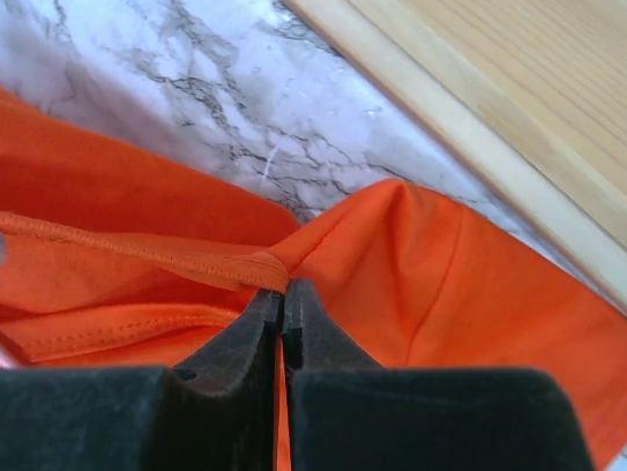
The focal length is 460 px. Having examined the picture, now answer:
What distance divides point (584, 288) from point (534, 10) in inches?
5.32

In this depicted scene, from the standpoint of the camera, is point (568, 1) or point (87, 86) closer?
point (568, 1)

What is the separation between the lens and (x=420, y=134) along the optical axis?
23.7 centimetres

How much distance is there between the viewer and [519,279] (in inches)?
9.01

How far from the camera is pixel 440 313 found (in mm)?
230

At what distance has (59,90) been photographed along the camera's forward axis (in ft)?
0.947

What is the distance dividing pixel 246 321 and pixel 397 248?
13.3cm

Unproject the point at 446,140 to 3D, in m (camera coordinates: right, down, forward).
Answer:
(0.054, -0.039, 0.186)

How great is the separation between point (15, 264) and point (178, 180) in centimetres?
7.6

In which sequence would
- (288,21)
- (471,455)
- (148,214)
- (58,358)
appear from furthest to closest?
(288,21) > (148,214) > (58,358) > (471,455)

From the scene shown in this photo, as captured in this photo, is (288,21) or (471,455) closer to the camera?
(471,455)

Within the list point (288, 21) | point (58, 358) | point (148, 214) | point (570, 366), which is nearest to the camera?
point (58, 358)

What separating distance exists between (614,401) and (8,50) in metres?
0.409

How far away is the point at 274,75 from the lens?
0.252m

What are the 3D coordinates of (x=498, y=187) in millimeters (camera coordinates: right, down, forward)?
(75, -19, 184)

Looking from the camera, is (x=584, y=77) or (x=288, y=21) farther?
(x=288, y=21)

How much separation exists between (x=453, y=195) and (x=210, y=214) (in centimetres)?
12.5

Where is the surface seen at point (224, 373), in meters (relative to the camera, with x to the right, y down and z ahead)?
(-0.014, 0.022, 0.074)

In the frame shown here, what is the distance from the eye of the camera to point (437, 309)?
0.752ft

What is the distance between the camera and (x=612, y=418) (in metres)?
0.219

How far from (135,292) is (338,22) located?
13.6cm

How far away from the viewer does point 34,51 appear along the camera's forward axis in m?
0.289

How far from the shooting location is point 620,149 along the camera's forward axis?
210 millimetres
